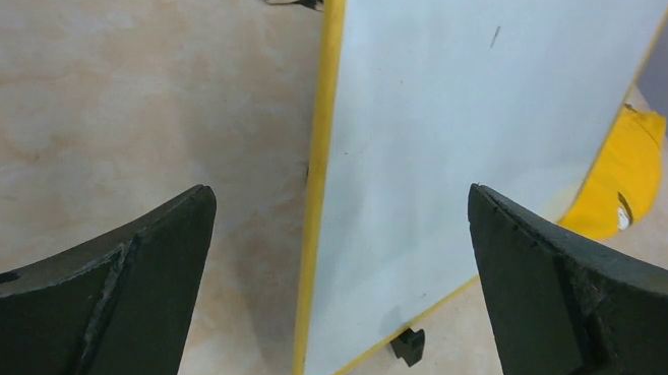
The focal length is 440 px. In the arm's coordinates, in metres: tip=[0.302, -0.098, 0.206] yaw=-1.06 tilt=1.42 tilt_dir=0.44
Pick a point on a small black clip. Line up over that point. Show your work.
Small black clip: at (409, 344)
Where the gripper would land: (224, 298)
Offset right in the picture: about 0.128 m
Offset up in the picture: about -0.026 m
Picture right, in the arm's axes = (cos(yaw), sin(yaw)) = (cos(-1.06), sin(-1.06)) = (0.489, -0.872)
Picture up, in the arm's axes = (-sin(yaw), cos(yaw)) = (0.872, 0.489)
Move = offset right * picture right + offset up * picture up = 0.128 * (0.489, -0.872) + (-0.026) * (0.872, 0.489) = (0.040, -0.124) m
New position = tip + move = (0.302, -0.098) + (0.040, -0.124) = (0.342, -0.222) m
Distance to move = sqrt(0.040^2 + (-0.124)^2) = 0.130 m
Lined up before the move (within 0.02 m)? 0.130 >= 0.02, so no
